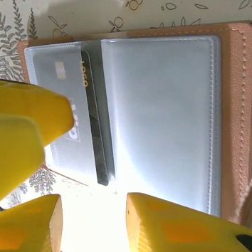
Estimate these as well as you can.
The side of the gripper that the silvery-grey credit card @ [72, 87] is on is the left.
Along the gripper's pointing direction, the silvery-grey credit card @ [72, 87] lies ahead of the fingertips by 8.9 centimetres.
